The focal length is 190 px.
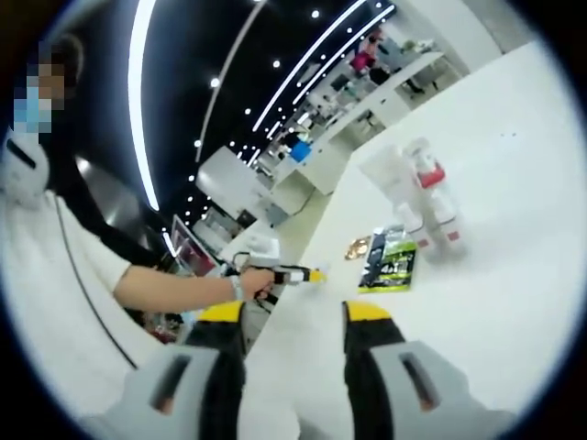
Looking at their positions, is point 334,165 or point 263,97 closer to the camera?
point 334,165

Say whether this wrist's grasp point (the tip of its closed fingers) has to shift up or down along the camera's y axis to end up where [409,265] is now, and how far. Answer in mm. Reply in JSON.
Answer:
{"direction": "down", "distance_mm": 23}

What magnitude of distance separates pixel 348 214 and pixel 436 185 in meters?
0.416

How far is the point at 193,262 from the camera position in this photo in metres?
0.698

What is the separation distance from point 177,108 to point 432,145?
3220 millimetres

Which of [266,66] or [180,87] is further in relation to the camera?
[266,66]

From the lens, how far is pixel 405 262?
0.284m

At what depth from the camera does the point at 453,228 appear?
0.177 metres

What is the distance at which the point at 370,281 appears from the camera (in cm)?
32.6

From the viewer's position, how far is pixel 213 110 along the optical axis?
3.131 metres

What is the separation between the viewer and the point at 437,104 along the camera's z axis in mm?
524

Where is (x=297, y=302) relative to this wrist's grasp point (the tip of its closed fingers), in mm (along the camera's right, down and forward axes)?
(-4, 166, 347)

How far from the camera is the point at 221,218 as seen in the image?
499.3 centimetres

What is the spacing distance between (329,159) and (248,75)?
2491mm

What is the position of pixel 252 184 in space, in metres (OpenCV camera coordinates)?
(-1.031, -0.822, 4.570)

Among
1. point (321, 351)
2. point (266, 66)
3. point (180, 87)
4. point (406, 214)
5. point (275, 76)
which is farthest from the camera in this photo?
point (275, 76)

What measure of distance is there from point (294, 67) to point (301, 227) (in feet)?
13.472

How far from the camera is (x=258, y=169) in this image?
4.845 m

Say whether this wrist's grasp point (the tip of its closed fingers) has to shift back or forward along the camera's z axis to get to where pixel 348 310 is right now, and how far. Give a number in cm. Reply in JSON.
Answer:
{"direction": "back", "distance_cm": 3.5}

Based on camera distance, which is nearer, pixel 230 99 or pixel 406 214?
pixel 406 214

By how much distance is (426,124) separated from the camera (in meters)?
0.514

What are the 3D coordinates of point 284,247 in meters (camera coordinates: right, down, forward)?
(-0.117, 0.345, 2.214)

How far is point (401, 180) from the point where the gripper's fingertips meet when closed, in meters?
0.177

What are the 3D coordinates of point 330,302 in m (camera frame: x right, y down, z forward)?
(0.076, 0.178, 0.376)

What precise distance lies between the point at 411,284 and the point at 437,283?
48 millimetres

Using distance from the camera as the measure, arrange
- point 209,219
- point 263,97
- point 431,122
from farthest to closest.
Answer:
point 209,219, point 263,97, point 431,122

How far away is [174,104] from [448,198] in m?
3.229
